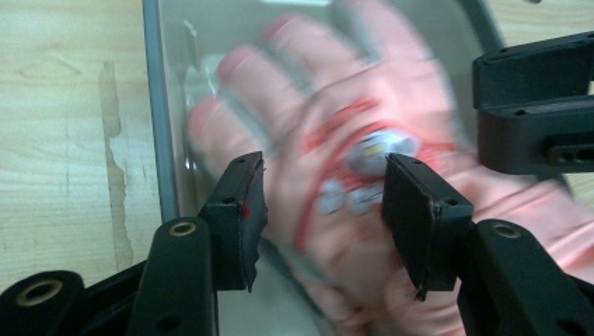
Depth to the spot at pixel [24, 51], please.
18.8 centimetres
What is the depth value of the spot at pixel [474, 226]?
6.8 centimetres
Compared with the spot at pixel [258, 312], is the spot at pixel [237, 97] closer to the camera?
yes
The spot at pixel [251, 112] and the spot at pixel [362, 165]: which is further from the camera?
the spot at pixel [251, 112]
